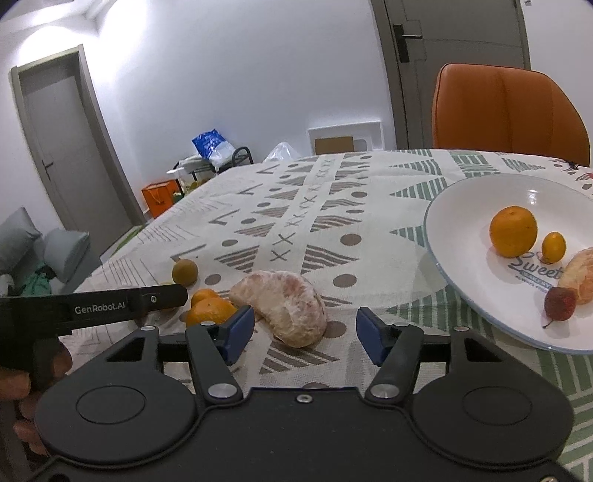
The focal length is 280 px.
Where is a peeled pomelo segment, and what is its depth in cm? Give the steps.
Location: (282, 308)
Opposite edges: (267, 323), (305, 278)
Size in pixels = sqrt((305 - 267)**2 + (323 - 278)**2) = 59 px
Actual size ~ 4.2 cm
Depth = focal length * actual size / size in pixels = 280 * 4.2 / 59 = 19.9 cm
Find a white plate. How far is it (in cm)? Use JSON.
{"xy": [437, 241], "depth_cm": 17.5}
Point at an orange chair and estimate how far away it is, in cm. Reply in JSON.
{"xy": [508, 111], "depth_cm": 50.0}
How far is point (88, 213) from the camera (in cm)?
197.0
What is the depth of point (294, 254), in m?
0.248
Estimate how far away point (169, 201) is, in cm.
224.2
